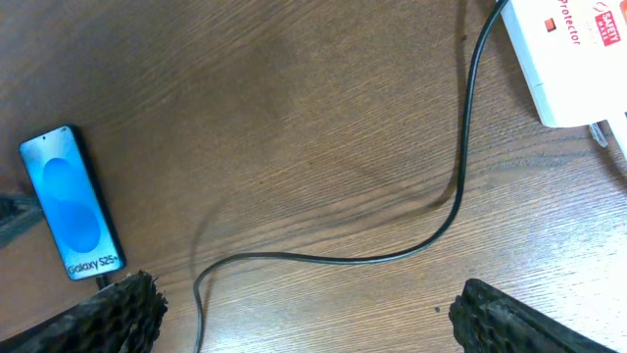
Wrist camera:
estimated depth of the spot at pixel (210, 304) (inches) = 12.1
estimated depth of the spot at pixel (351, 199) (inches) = 9.9
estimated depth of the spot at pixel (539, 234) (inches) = 8.5
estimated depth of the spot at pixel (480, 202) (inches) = 8.8
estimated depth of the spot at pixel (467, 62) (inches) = 8.4
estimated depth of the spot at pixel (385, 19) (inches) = 8.9
